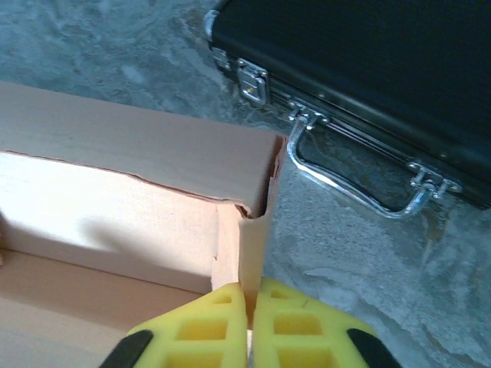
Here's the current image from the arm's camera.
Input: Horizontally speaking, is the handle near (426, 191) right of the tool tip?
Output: Yes.
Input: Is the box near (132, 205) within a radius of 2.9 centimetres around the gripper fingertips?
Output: No.
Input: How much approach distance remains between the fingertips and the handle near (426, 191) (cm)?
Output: 10.1 centimetres.
